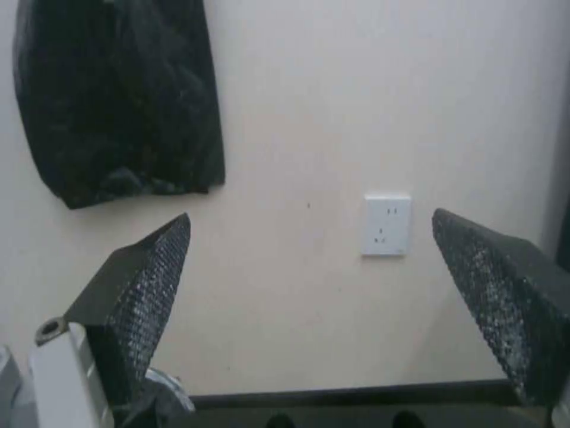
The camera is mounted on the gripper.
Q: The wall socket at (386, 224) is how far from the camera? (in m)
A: 0.58 m
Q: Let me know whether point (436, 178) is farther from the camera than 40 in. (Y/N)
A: N
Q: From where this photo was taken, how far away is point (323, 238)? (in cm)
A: 58 cm
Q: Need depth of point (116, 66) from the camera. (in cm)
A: 45 cm
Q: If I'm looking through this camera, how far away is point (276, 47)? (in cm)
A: 48 cm
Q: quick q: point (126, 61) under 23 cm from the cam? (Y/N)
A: N
